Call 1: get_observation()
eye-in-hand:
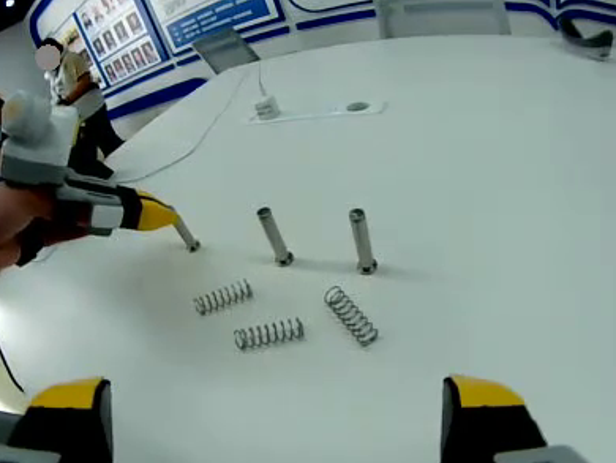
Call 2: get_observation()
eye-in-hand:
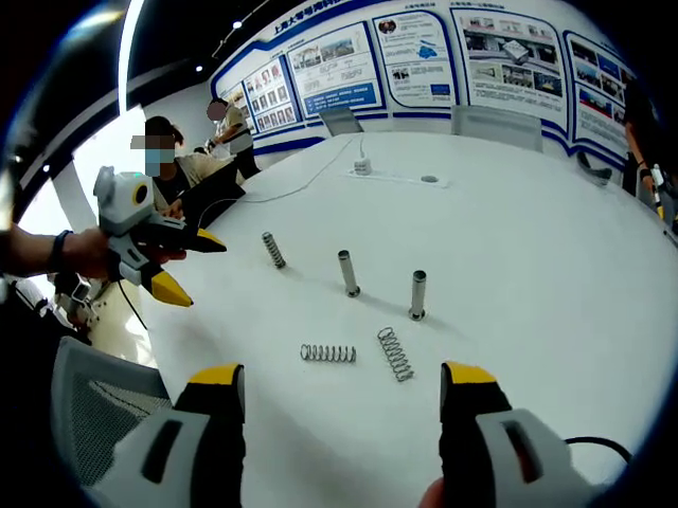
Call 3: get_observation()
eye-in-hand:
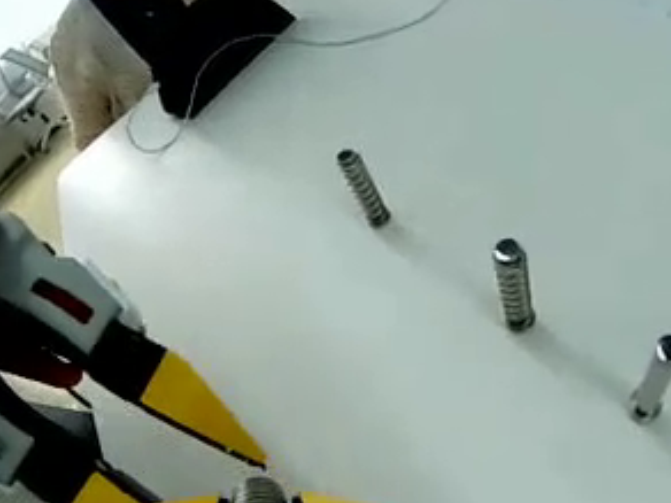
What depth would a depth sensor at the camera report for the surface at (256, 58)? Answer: 61.3 cm
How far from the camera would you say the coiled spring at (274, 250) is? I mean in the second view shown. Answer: 29.7 cm
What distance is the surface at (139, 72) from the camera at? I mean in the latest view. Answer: 73.8 cm
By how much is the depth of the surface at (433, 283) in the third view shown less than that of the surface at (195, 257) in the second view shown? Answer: 14.2 cm
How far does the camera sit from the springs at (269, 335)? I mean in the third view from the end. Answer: 23.9 cm
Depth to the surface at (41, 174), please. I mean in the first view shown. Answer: 19.8 cm
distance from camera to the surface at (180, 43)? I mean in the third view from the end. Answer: 236.9 cm
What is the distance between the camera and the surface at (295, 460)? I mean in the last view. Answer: 23.4 cm
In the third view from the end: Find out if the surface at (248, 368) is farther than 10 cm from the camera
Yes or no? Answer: yes
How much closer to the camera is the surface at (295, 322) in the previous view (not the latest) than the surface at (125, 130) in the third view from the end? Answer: 315.6 cm
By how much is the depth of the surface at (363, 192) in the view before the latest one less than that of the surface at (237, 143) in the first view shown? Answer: 9.6 cm
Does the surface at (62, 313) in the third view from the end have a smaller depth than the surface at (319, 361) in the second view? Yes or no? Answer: no
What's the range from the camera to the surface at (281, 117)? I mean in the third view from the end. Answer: 57.6 cm
